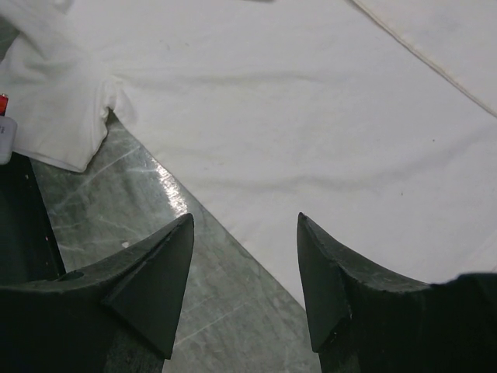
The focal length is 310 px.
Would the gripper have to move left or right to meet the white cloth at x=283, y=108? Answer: Right, I think.
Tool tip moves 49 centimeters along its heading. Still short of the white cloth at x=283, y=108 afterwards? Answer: no
